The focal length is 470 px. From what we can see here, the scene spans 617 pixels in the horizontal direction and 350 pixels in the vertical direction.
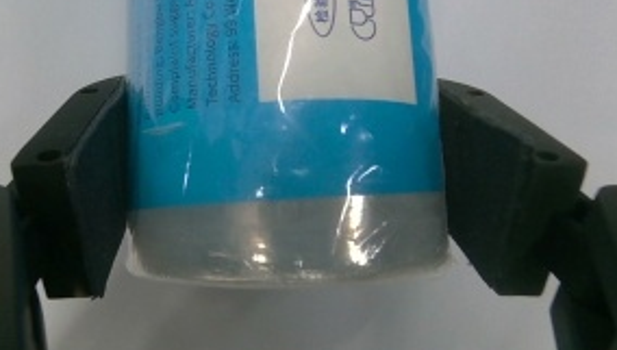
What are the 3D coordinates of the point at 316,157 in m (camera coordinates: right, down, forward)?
(0.001, -0.003, 0.079)

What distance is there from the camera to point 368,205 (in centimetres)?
8.1

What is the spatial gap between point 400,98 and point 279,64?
23mm

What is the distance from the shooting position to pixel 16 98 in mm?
110

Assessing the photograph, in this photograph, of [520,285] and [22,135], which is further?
[22,135]

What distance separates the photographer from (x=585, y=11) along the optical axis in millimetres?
154

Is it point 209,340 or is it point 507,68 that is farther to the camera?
point 507,68

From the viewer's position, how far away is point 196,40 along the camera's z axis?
3.18 inches

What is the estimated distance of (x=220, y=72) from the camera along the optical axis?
80mm

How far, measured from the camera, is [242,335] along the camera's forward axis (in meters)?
0.122

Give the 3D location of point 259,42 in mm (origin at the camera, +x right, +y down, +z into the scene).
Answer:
(-9, -23, 79)

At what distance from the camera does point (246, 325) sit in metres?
0.122

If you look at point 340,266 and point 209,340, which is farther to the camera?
point 209,340

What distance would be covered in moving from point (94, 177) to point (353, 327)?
8.1 cm

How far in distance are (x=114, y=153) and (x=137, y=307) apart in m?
0.048

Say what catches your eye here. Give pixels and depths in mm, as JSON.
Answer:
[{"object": "tube", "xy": [285, 114], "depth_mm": 79}]

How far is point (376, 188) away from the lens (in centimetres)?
8.2
